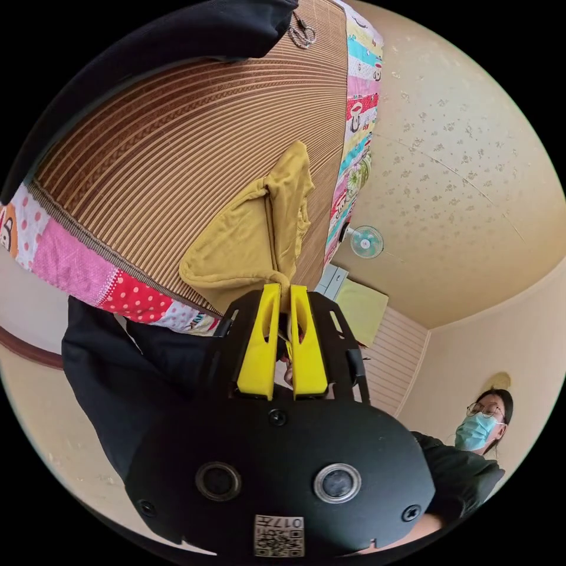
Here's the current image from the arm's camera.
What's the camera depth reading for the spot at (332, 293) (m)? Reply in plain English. The spot at (332, 293) lies at roughly 2.68 meters from the camera.
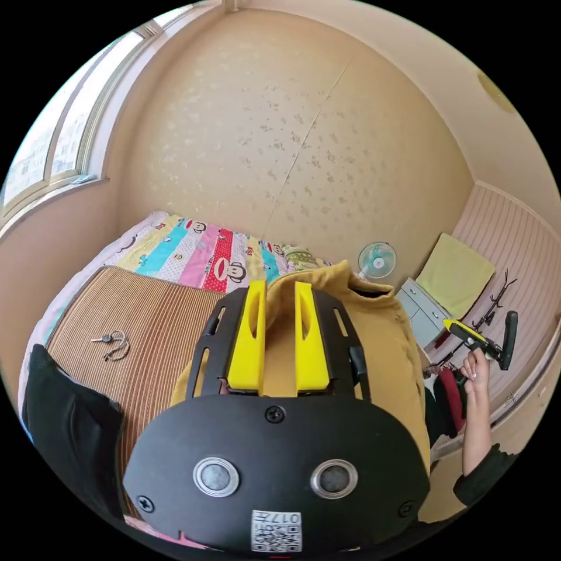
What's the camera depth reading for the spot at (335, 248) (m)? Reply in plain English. The spot at (335, 248) lies at roughly 1.60 meters from the camera.
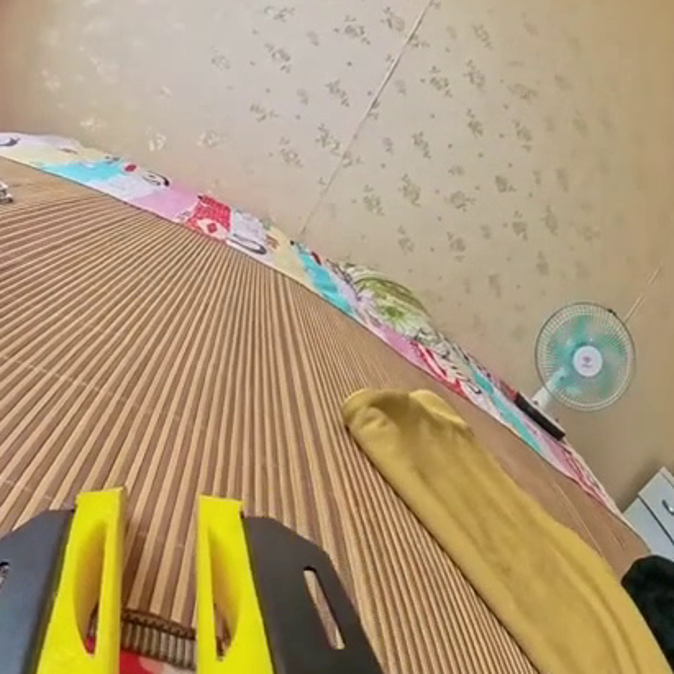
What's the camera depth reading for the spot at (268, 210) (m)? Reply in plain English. The spot at (268, 210) lies at roughly 1.68 meters from the camera.
